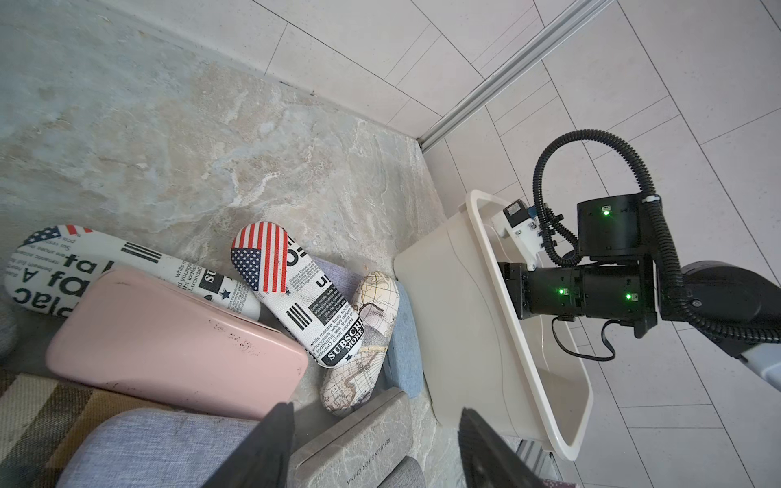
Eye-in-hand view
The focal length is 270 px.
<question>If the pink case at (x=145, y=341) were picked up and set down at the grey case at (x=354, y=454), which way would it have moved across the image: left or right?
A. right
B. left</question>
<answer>A</answer>
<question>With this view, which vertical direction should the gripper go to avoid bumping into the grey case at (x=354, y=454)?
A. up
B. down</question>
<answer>A</answer>
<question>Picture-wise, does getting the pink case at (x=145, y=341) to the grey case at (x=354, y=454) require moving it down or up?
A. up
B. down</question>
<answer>B</answer>
